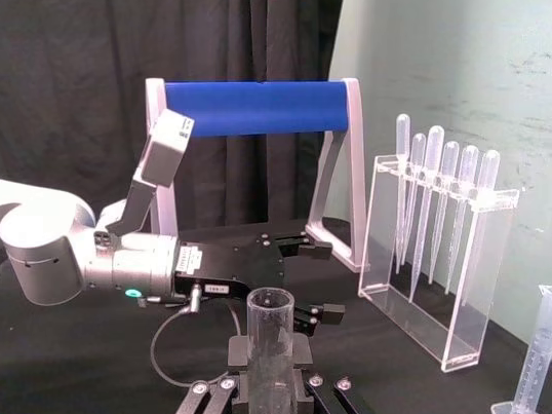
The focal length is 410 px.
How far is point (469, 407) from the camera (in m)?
0.371
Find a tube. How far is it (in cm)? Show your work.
Location: (273, 405)
Opposite edges: (248, 359), (291, 359)
Size in pixels = 291 - 248 = 43 px
Physical size ~ 1.6 cm
Depth = focal length * physical size / size in pixels = 410 * 1.6 / 43 = 15.3 cm
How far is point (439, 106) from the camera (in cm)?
91.8
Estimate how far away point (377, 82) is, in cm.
114.2
